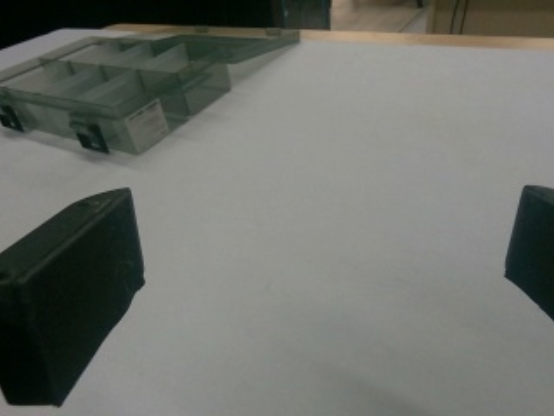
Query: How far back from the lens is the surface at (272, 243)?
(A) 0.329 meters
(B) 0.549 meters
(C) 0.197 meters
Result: (C) 0.197 meters
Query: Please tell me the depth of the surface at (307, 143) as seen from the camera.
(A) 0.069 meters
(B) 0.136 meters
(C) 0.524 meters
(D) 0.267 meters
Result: (D) 0.267 meters
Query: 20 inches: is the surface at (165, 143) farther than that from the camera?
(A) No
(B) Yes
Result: (A) No
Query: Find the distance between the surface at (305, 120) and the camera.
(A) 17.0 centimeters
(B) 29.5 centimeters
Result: (B) 29.5 centimeters
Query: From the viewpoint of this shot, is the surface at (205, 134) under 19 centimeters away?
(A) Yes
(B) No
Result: (B) No
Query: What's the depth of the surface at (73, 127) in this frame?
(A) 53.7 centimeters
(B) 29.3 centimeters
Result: (B) 29.3 centimeters
